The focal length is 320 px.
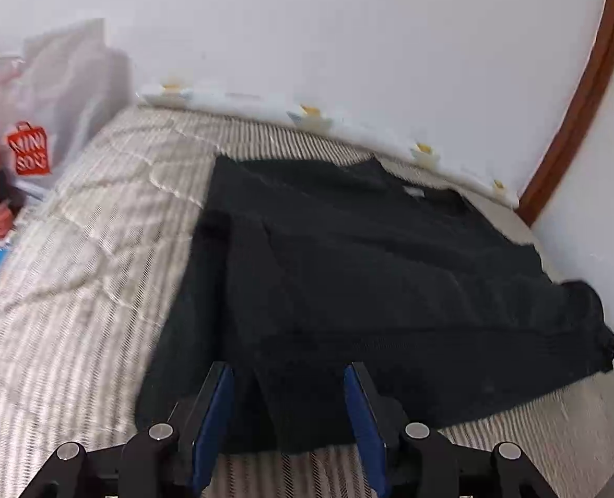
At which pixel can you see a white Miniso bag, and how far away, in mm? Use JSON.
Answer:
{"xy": [48, 102], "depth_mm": 318}

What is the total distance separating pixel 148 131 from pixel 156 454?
421 mm

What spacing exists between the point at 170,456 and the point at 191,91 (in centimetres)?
52.1

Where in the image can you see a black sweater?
[372, 280]

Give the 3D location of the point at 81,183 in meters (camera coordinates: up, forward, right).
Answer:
(0.072, 0.257, -0.220)

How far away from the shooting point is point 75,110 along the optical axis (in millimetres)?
363

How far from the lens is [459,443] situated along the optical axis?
0.170 metres

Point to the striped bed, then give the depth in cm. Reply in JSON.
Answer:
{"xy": [74, 322], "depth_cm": 15.5}

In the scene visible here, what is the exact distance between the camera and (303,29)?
17.93 inches

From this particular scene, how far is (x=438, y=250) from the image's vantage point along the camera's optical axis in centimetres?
31.6

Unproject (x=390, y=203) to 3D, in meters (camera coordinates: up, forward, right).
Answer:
(0.057, 0.382, 0.101)

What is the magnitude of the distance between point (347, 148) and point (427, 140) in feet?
0.684

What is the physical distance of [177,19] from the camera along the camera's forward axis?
15.77 inches

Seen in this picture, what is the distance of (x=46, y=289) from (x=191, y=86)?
0.423m

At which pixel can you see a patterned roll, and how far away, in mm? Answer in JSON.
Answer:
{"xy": [320, 118], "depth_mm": 513}

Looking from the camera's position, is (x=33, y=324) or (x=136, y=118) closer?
(x=33, y=324)

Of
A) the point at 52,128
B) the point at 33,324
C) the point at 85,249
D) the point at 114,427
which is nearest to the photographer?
the point at 114,427

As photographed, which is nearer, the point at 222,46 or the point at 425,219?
the point at 425,219

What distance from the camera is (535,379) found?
0.221m

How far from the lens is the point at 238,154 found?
1.269 feet

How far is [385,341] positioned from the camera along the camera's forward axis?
198 millimetres
